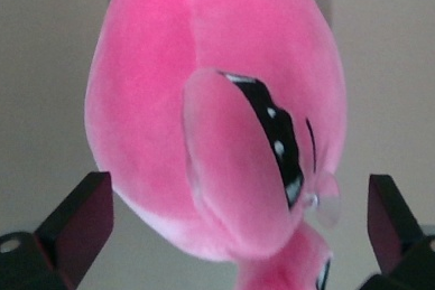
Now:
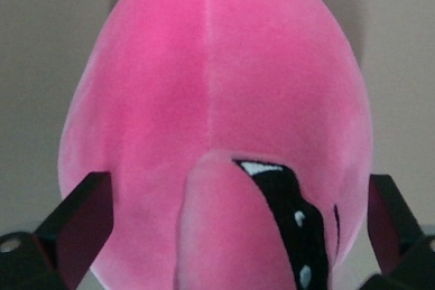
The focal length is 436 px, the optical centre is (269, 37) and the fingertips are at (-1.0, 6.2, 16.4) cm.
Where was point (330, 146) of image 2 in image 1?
[297, 72]
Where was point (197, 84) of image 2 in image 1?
[186, 34]
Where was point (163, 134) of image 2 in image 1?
[163, 74]
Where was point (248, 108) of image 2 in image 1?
[227, 46]
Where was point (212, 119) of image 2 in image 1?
[199, 57]
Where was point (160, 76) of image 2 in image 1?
[156, 33]
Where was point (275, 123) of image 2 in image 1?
[248, 55]
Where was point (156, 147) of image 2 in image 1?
[159, 84]
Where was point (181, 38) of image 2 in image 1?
[169, 2]
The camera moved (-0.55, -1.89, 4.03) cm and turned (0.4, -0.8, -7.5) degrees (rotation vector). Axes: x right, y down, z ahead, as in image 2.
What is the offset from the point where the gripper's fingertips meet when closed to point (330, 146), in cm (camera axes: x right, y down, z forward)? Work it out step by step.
Match in image 1: (297, 72)
Lens distortion: small
With the camera's turn undone = (297, 72) rotated by (-0.4, 0.8, 7.5) degrees = (298, 79)
Shift in y = 79 - 146 = -67 px
Pixels from centre = 79 - 37 = 42 px
Depth = (focal length × move down - pixels from centre × move ahead) / shift = (436 × (-1.89) - 42 × 4.03) / (-67) = (-824.04 - 169.26) / (-67) = -993.3 / (-67) = 14.8 cm
Right of the camera = (x - centre x) × depth / focal length = (330 - 269) × 14.8 / 436 = 2.1 cm
Down from the camera = (y - centre y) × depth / focal length = (146 - 37) × 14.8 / 436 = 3.7 cm
From the fingertips = (right, down, depth) - fingertips = (2.1, 3.7, 14.8) - (-1.0, 6.2, 16.4) = (3.1, -2.5, -1.6) cm
If I closed now, would that point be between the fingertips? no
